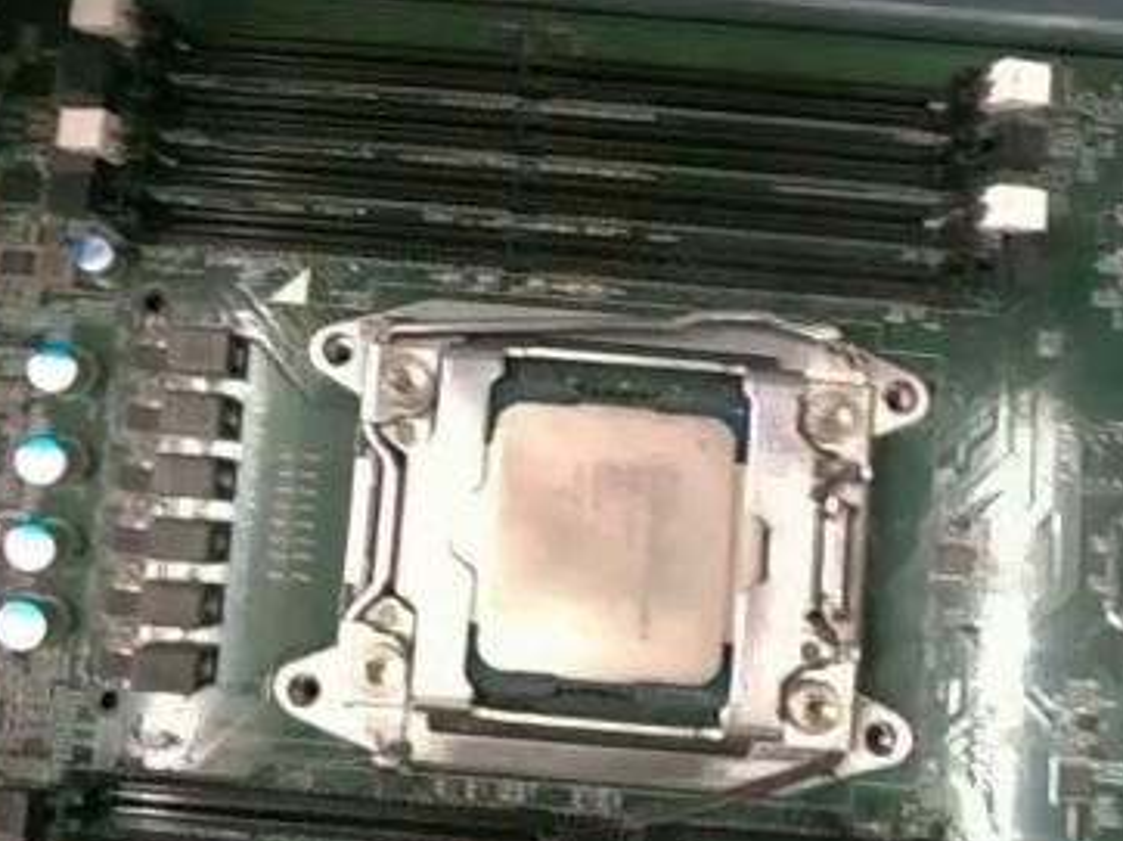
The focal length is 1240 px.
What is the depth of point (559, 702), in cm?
19.9
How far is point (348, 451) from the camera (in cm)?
20.4
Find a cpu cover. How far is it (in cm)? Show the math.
Pixel: (811, 457)
Endpoints: (353, 533), (861, 561)
Size in the image = √((861 − 353)² + (561 − 533)²) = 509 px
True size ≈ 8.2 cm
Distance = focal length × true size ÷ size in the image = 1240 × 8.2 ÷ 509 = 20.0 cm
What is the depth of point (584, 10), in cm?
21.5
